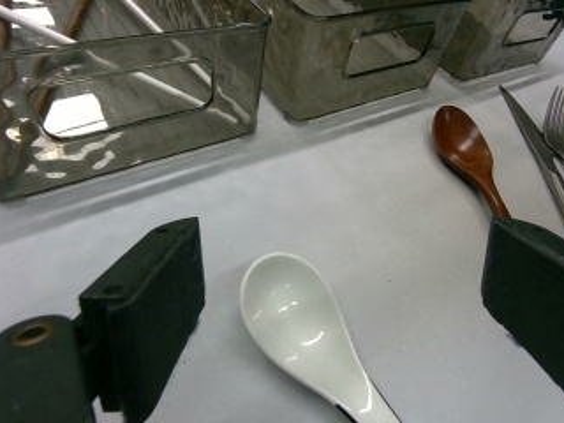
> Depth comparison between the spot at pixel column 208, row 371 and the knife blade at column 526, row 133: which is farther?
the knife blade at column 526, row 133
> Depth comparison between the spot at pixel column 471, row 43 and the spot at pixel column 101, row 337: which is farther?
the spot at pixel column 471, row 43
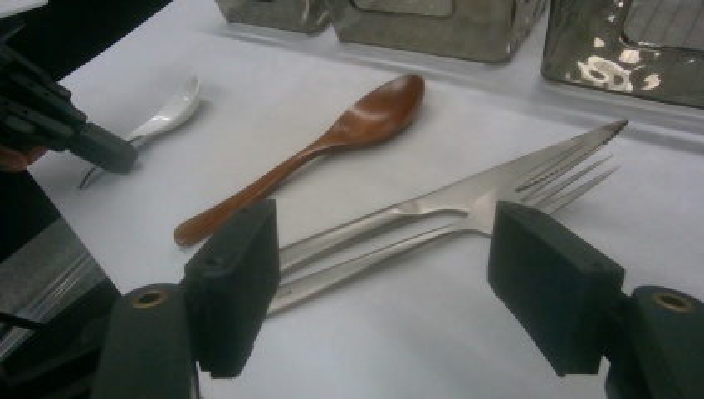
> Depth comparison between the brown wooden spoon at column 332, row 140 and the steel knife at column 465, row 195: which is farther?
the brown wooden spoon
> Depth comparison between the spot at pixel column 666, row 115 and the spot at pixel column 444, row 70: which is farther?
the spot at pixel column 444, row 70
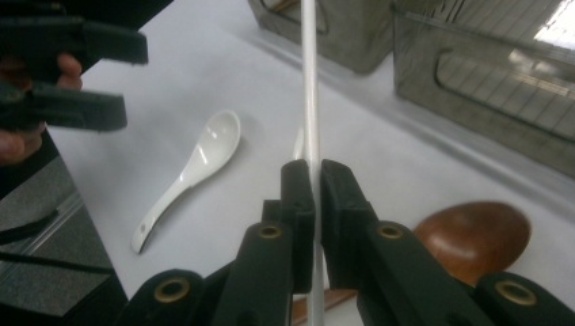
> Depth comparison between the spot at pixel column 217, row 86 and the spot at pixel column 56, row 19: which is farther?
the spot at pixel column 217, row 86
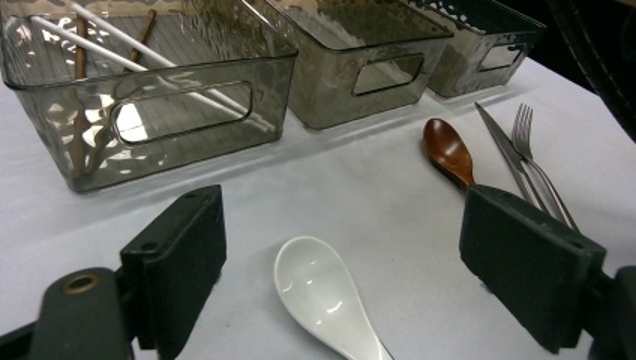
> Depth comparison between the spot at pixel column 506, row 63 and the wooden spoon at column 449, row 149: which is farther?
the spot at pixel column 506, row 63
